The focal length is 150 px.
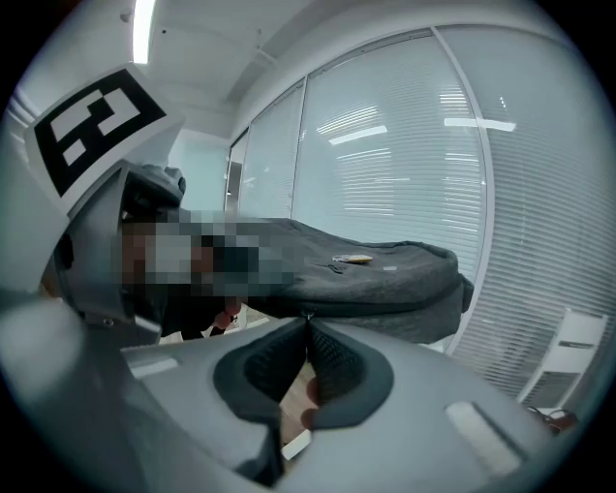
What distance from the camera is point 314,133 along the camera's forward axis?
2.981 ft

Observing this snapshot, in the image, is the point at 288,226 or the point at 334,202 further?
the point at 334,202

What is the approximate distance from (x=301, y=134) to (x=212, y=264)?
1.30 metres

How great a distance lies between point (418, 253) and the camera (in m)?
0.24

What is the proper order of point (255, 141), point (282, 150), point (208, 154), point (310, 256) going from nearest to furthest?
point (310, 256) < point (282, 150) < point (255, 141) < point (208, 154)

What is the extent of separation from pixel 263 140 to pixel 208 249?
1861mm

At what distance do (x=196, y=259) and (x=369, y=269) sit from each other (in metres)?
0.20

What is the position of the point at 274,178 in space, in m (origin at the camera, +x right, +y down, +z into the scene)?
(-0.305, -0.620, 1.246)

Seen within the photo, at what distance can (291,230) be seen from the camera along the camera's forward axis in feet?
1.35

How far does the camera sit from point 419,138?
0.48 metres

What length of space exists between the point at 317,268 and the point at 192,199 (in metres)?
2.94

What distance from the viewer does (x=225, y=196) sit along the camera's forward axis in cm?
251.2

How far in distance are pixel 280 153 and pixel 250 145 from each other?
891mm

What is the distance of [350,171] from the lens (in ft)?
2.45

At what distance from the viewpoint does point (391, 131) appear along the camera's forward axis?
0.56m

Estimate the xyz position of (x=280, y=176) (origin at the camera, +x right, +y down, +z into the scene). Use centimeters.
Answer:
(-23.9, -60.4, 118.2)

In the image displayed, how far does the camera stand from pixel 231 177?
8.156 ft

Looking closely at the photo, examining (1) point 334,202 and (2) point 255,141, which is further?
(2) point 255,141

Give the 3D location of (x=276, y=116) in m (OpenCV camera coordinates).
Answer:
(-0.343, -1.409, 1.256)

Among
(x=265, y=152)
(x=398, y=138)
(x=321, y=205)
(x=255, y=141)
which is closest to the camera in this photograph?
(x=398, y=138)

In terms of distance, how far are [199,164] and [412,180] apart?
310.6cm

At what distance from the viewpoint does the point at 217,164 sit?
229.6cm

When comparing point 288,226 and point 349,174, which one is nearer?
point 288,226
